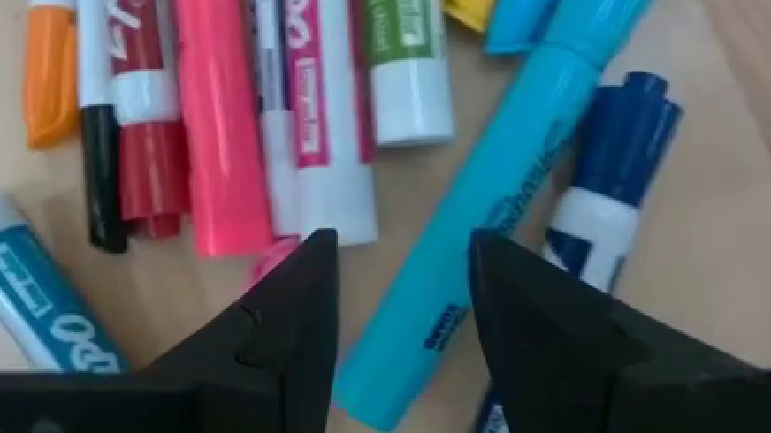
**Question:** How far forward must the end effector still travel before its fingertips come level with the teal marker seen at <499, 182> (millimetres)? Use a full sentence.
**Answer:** Looking down the gripper's axis, the fingertips are behind the teal marker seen at <499, 182> by 17 millimeters.

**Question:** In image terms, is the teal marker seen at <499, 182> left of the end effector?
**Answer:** no

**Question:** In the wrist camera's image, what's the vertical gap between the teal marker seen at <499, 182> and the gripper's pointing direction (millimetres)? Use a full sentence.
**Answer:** The gripper's vertical error to the teal marker seen at <499, 182>, expressed in its own frame, is 6 millimeters up.

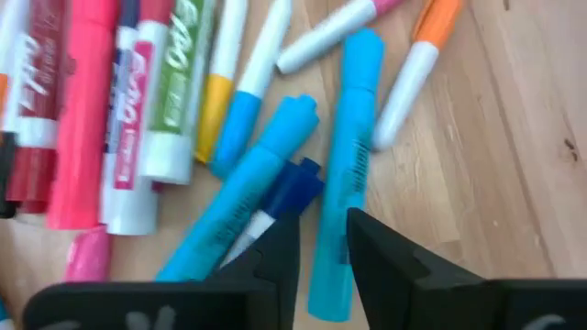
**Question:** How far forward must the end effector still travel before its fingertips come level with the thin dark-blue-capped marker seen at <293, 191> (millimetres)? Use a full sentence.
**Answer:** Looking down the gripper's axis, the fingertips are behind the thin dark-blue-capped marker seen at <293, 191> by 13 millimeters.

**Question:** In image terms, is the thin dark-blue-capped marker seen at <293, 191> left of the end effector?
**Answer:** yes

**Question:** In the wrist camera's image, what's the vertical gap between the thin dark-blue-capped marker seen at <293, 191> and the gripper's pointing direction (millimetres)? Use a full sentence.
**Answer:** The gripper's vertical error to the thin dark-blue-capped marker seen at <293, 191>, expressed in its own frame, is 4 millimeters up.

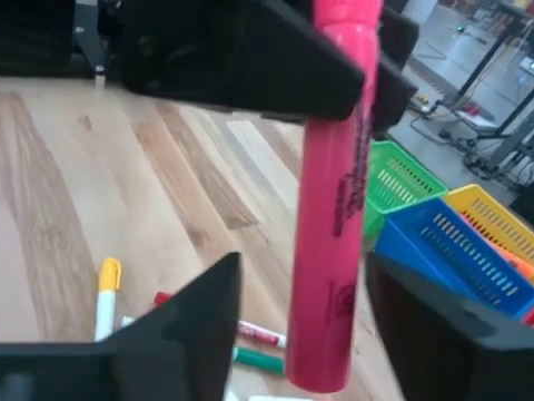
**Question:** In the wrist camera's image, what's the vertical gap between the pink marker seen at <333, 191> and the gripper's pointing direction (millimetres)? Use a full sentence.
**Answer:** The gripper's vertical error to the pink marker seen at <333, 191>, expressed in its own frame, is 28 millimeters up.

